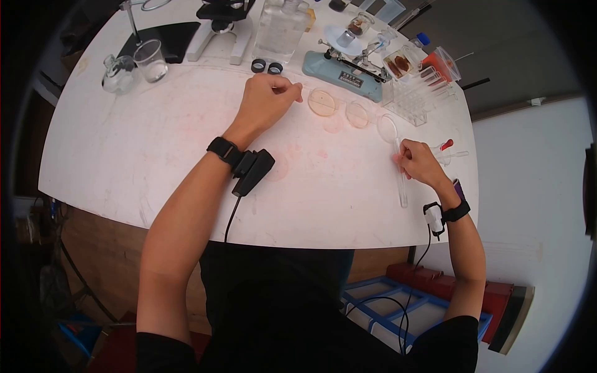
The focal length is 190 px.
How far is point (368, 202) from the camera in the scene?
1.206ft

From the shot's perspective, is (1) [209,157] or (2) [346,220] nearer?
(1) [209,157]

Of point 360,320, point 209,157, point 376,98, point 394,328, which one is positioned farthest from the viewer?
point 360,320

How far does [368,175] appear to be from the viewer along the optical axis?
372 mm

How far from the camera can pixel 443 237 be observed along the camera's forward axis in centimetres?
33.2

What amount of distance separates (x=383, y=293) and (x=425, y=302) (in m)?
0.293

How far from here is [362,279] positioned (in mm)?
1316

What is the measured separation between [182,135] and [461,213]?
1.682 feet

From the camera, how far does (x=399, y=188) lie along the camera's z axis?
0.404 metres

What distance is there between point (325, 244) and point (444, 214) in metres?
0.248

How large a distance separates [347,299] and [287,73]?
1.155 meters

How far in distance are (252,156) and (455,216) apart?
1.218ft

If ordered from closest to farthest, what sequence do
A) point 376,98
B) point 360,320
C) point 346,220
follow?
point 346,220
point 376,98
point 360,320

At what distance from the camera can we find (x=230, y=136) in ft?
0.740

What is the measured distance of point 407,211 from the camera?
41.1cm

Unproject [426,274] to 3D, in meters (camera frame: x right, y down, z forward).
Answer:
(0.903, 0.630, 1.146)

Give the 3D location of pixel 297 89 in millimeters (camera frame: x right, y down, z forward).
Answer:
(-13, -145, 245)

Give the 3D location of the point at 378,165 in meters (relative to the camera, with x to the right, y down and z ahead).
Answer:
(0.151, -0.056, 0.384)

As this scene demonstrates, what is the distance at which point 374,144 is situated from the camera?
1.255ft

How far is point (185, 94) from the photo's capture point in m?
0.249

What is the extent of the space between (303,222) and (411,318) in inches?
33.97

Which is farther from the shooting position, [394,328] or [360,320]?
[360,320]

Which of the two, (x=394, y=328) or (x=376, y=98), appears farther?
(x=394, y=328)
